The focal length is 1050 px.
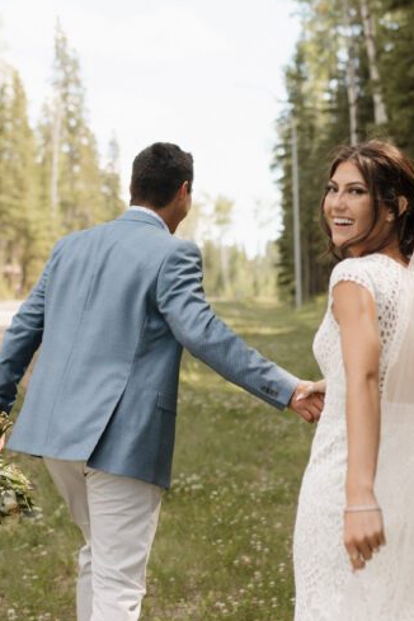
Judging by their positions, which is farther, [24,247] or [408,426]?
[24,247]

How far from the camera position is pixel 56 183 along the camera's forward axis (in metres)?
67.8

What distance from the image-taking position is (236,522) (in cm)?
906

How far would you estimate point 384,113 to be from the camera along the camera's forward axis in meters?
24.1

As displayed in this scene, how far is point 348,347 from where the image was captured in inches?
129

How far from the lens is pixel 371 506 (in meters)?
3.23

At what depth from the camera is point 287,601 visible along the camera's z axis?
7.14 metres

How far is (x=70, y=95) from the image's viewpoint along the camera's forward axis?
69.7 metres

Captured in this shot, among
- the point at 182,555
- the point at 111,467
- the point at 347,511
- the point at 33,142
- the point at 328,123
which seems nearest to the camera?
the point at 347,511

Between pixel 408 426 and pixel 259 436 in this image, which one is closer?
pixel 408 426

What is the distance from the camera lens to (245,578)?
7.62 meters

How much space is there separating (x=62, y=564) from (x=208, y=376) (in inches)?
510

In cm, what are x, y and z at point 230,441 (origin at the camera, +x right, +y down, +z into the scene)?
(30, 158, 1318)

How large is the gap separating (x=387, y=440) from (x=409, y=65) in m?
16.7

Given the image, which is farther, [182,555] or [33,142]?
[33,142]

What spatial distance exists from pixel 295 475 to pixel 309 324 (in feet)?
90.0

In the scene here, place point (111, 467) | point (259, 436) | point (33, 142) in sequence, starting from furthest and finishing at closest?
1. point (33, 142)
2. point (259, 436)
3. point (111, 467)

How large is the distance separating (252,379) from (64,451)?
86 cm

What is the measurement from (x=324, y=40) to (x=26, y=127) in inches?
1268

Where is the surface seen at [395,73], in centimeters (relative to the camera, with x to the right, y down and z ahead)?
(363, -457, 1978)

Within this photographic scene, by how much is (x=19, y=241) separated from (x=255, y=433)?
5271cm

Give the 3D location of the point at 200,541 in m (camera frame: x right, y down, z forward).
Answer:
(-0.04, 1.77, 8.46)

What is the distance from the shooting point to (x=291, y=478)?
439 inches
